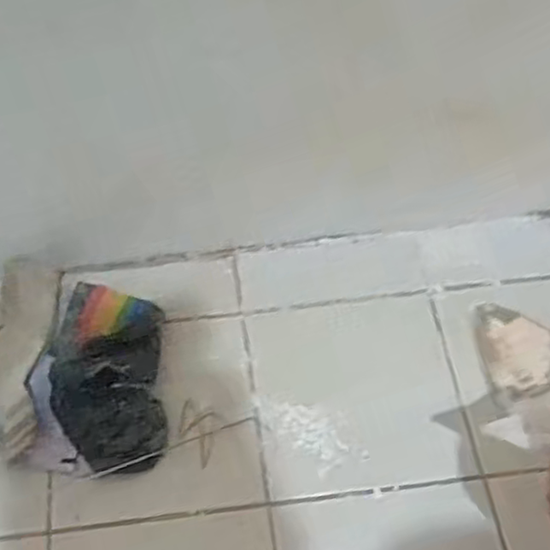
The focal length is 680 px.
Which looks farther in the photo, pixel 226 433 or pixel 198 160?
pixel 198 160

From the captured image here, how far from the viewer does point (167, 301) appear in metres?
0.716

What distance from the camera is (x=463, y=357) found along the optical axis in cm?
69.0

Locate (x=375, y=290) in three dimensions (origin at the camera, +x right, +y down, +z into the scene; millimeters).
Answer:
(107, 17, 733)

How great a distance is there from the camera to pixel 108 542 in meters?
0.594

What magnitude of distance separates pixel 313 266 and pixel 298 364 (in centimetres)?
11.9

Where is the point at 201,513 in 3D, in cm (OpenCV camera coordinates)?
(-6.8, 21.9, 60.7)

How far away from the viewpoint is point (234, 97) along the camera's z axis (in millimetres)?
722

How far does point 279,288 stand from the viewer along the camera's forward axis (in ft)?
2.424

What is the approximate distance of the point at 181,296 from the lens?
722mm

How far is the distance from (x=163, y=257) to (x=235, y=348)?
0.138 m

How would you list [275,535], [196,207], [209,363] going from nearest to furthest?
[275,535], [209,363], [196,207]

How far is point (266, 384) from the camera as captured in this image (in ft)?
2.205

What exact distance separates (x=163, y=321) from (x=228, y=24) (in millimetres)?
309

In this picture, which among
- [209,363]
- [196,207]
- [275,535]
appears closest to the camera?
[275,535]

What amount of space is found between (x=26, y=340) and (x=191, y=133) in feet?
0.906

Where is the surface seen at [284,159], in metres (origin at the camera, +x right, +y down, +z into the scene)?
(0.010, -0.124, 0.741)

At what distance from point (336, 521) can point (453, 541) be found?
10.7 cm

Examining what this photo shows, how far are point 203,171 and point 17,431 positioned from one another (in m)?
0.331

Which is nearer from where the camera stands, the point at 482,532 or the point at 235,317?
the point at 482,532

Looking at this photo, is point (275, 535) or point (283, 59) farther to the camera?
point (283, 59)

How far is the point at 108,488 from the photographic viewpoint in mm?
615

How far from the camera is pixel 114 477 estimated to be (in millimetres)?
618
